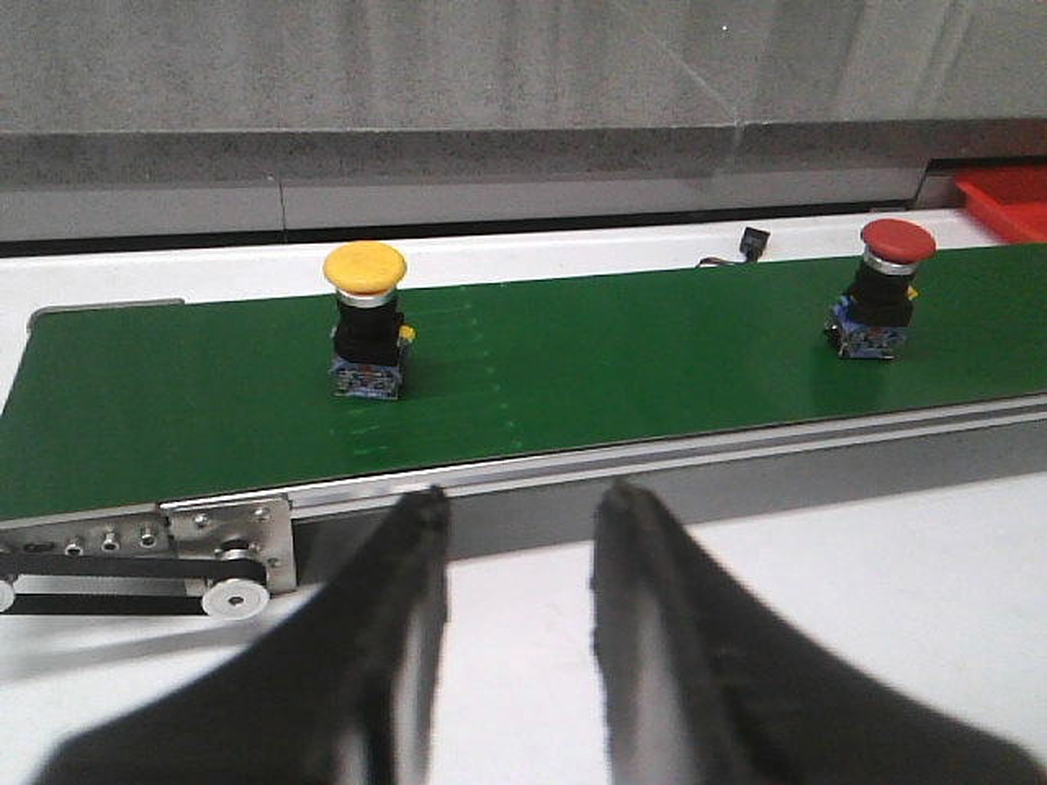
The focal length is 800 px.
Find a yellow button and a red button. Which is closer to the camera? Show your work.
Yellow button: at (365, 265), depth ≈ 37.6 cm
Red button: at (895, 241), depth ≈ 43.2 cm
Compare the depths: 37.6 < 43.2
Answer: yellow button
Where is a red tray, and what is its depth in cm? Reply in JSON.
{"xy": [1005, 197], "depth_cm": 79.0}
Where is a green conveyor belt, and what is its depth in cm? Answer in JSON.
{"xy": [157, 401], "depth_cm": 39.4}
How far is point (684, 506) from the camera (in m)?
0.463
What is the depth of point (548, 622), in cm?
39.7
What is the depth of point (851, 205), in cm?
77.1
